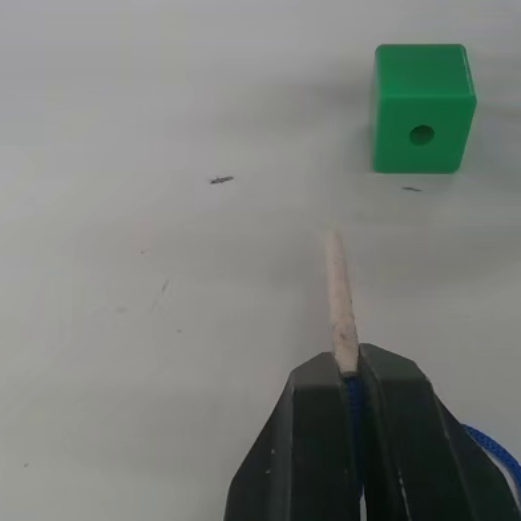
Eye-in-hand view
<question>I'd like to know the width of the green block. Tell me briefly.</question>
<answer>Around 30mm, I'd say.</answer>
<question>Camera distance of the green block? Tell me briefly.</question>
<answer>The green block sits about 156mm away.</answer>
